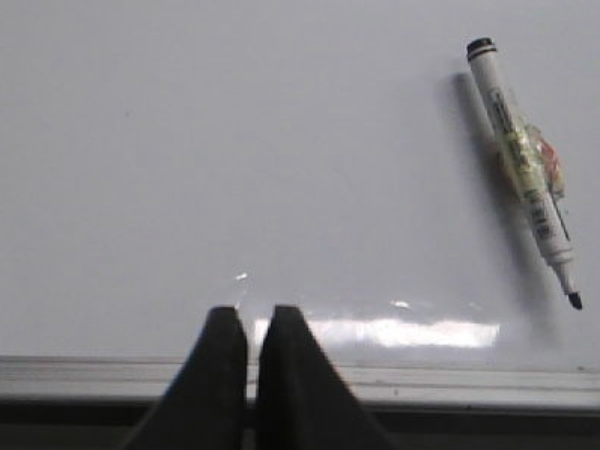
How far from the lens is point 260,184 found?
36.6 centimetres

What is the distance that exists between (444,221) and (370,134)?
5.7 cm

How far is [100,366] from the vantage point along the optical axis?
34.1 centimetres

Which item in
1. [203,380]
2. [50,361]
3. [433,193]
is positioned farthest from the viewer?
[433,193]

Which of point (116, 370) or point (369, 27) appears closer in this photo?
point (116, 370)

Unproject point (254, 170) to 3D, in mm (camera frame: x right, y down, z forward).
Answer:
(-22, -27, 368)

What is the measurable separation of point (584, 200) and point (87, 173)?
246mm

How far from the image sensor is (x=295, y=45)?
1.271ft

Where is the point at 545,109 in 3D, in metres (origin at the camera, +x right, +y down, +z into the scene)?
(0.127, -0.061, 0.391)

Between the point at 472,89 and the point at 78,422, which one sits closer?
the point at 78,422

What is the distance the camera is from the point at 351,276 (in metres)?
0.36

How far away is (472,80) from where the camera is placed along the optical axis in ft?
1.29

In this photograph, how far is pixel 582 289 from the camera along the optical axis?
37.2cm

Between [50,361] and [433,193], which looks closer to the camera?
[50,361]

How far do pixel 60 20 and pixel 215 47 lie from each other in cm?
8.3

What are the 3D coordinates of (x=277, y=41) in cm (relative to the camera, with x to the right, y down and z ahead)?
(-1.2, -9.8, 38.7)

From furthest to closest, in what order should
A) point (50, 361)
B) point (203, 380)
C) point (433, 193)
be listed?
1. point (433, 193)
2. point (50, 361)
3. point (203, 380)

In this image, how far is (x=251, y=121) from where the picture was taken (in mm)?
374

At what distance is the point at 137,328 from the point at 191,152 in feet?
0.29

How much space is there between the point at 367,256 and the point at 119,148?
13.3cm

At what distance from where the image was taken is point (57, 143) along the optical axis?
35.9cm

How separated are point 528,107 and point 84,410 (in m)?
0.27

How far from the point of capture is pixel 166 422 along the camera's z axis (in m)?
0.08
